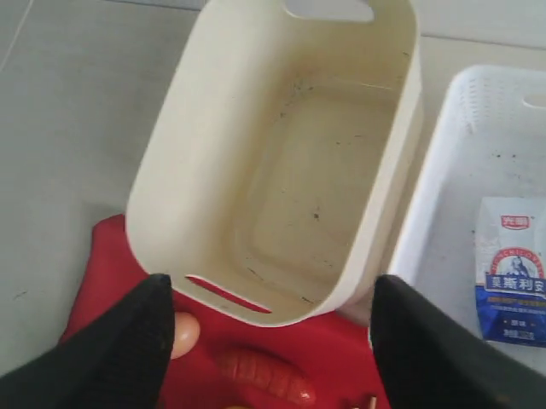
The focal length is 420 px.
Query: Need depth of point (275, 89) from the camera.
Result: Estimated at 445 millimeters.
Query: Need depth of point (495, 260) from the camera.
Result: Estimated at 295 millimeters.
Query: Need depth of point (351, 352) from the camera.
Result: Estimated at 356 millimeters.
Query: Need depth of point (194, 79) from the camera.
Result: Estimated at 352 millimeters.
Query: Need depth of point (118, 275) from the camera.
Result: Estimated at 469 millimeters.
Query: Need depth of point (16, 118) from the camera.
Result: Estimated at 638 millimeters.
